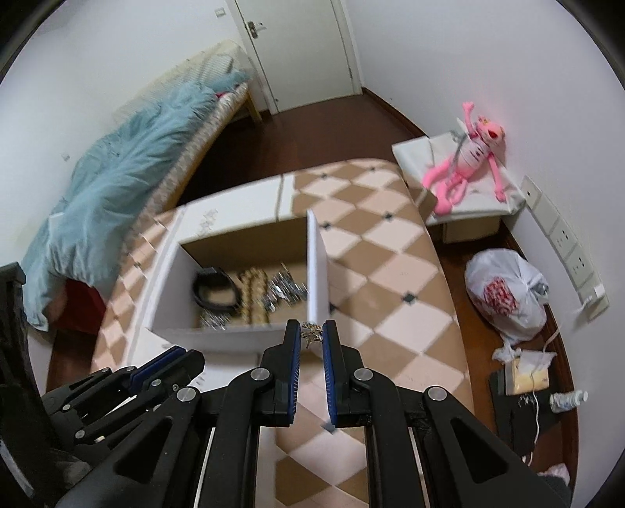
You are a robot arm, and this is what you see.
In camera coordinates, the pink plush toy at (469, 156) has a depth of 59cm.
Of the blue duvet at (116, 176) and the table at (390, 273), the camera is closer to the table.
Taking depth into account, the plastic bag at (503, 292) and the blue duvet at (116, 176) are 104cm apart.
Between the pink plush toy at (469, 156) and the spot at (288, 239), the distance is 69cm.
